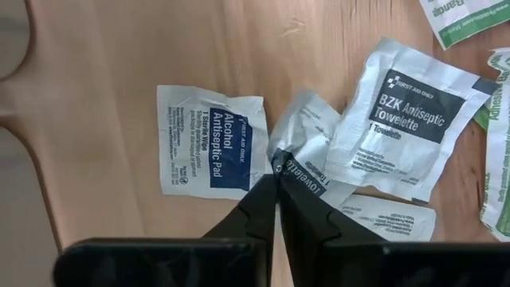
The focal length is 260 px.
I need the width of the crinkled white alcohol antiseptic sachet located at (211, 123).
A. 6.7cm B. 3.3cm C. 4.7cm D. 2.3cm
C
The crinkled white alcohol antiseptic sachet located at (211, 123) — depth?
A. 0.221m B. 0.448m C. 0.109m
C
